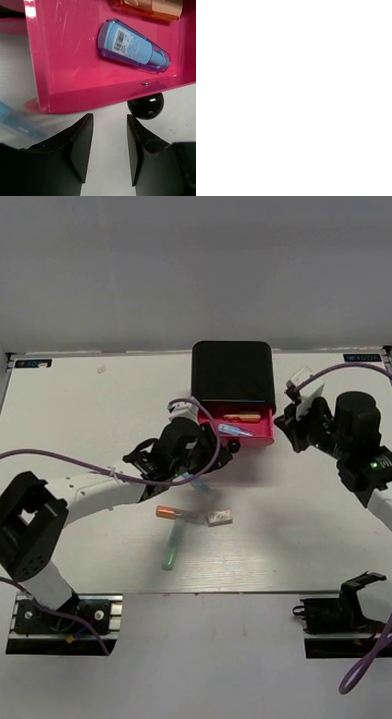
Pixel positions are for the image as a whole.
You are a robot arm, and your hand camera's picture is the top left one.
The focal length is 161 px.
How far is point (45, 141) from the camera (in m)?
0.085
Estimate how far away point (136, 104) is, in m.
0.128
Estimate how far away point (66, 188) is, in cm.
7.6
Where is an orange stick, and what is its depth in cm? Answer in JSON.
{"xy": [151, 8], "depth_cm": 13.4}
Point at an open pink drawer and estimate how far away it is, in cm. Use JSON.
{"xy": [69, 61], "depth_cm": 10.5}
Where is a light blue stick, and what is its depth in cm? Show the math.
Location: (132, 46)
Edge pixels: (129, 64), (139, 32)
Size in pixels = sqrt((139 - 129)**2 + (64 - 32)**2) = 34 px
Physical size ~ 2.6 cm
Depth = focal length * physical size / size in pixels = 161 * 2.6 / 34 = 12.3 cm
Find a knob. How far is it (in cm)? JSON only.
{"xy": [145, 105], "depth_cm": 12.6}
